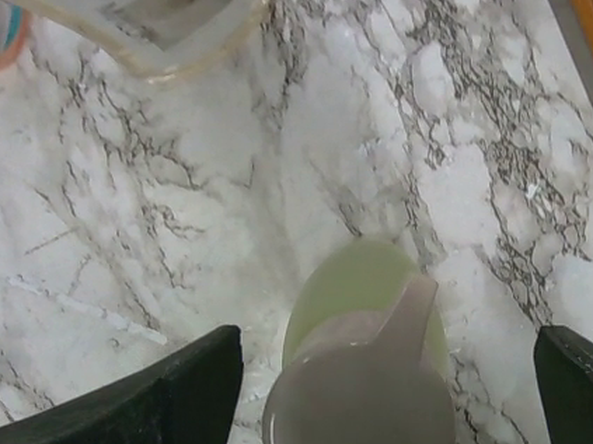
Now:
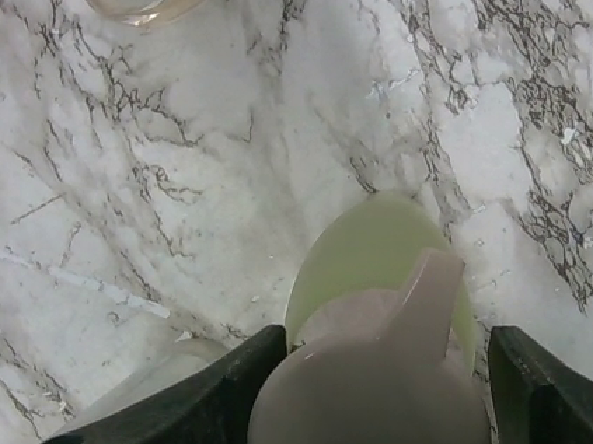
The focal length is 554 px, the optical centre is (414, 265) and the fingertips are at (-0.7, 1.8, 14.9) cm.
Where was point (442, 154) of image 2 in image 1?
[421, 204]
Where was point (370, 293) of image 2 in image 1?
[358, 313]
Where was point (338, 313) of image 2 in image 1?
[330, 327]
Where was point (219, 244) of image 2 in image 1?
[217, 278]
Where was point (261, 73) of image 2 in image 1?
[263, 128]
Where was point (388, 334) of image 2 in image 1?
[375, 338]
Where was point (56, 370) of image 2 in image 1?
[55, 393]
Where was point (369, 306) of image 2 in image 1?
[357, 321]
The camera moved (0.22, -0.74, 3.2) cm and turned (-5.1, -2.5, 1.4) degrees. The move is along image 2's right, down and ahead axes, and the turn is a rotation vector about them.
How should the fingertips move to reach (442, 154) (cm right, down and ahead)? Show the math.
Match in image 1: (421, 204)
Lens distortion: small
Corrected for the turn = (421, 204) rotated by (5.1, 2.5, -1.4) degrees = (443, 153)
Disparity in x = 443 - 442 = 1 px, too small to triangulate
Depth by eye: about 27.7 cm
Right of the camera = (x - centre x) * depth / focal length = (442 - 414) * 27.7 / 554 = 1.4 cm
Down from the camera = (y - centre y) * depth / focal length = (154 - 265) * 27.7 / 554 = -5.5 cm
From the fingertips = (right, down, depth) - fingertips = (1.4, -5.5, 27.7) - (-0.7, 1.8, 14.9) = (2.1, -7.3, 12.8) cm
If I closed now, would that point be between the fingertips? no
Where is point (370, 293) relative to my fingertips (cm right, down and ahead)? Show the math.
Match in image 1: (358, 313)
Lens distortion: small
Corrected for the turn = (358, 313) rotated by (5.1, 2.5, -1.4) degrees = (383, 265)
Disparity in y = 265 - 293 = -28 px
Pixels from centre = 265 - 265 = 0 px
Depth = (focal length * move down - pixels from centre * move ahead) / disparity = (554 * (-0.74) - 0 * 3.2) / (-28) = (-409.96 - 0) / (-28) = -409.96 / (-28) = 14.6 cm
Right of the camera = (x - centre x) * depth / focal length = (370 - 414) * 14.6 / 554 = -1.2 cm
Down from the camera = (y - centre y) * depth / focal length = (293 - 265) * 14.6 / 554 = 0.7 cm
From the fingertips = (right, down, depth) - fingertips = (-1.2, 0.7, 14.6) - (-0.7, 1.8, 14.9) = (-0.5, -1.1, -0.3) cm
If I closed now, would that point be between the fingertips? maybe
